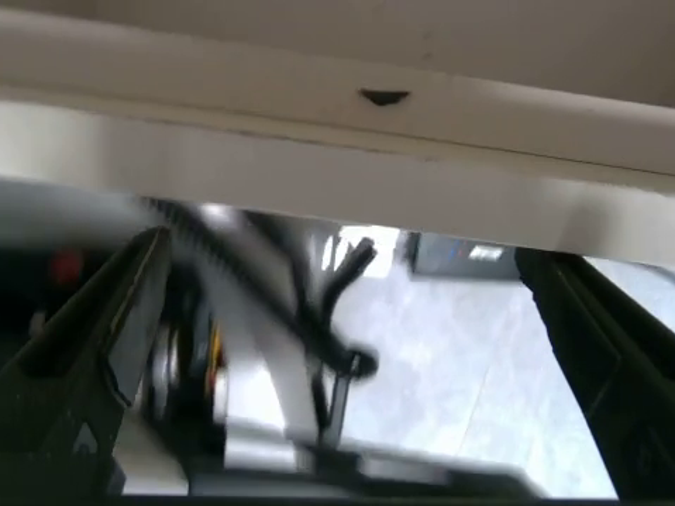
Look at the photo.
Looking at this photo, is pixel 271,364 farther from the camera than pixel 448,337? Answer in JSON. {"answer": false}
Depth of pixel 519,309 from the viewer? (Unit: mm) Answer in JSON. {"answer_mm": 809}
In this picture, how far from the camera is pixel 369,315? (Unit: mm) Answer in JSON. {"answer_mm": 802}
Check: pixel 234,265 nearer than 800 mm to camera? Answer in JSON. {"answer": true}
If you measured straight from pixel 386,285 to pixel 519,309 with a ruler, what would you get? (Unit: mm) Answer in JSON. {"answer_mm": 235}
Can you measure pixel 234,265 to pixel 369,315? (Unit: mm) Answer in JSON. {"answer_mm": 400}
